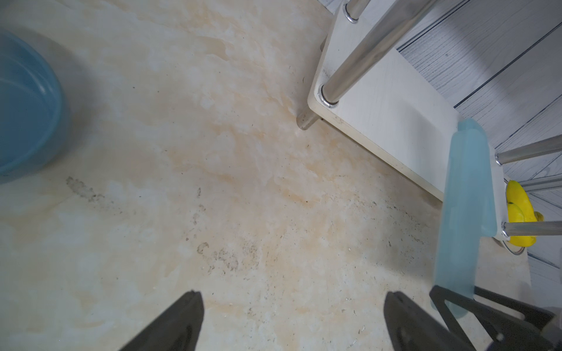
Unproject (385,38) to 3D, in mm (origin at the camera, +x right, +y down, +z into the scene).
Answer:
(83, -117, 166)

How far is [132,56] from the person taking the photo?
0.695 feet

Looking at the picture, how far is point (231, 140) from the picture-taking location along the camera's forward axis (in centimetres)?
24.3

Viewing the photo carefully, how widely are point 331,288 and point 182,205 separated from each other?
210mm

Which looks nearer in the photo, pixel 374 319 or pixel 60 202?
pixel 60 202

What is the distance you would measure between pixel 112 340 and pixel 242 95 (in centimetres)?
26.7

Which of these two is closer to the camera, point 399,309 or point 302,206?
point 399,309

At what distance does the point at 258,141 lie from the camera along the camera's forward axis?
260mm

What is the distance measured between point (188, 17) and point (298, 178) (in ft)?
0.782

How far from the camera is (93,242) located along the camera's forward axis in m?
0.170

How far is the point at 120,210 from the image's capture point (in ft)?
0.599

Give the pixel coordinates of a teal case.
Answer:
(462, 213)

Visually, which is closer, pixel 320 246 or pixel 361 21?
pixel 320 246

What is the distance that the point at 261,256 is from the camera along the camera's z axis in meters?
0.231

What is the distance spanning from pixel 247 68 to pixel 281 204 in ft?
0.598

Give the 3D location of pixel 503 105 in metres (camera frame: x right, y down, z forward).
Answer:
(0.513, -0.183, 0.470)

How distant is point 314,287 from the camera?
0.254m

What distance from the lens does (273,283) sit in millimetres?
232
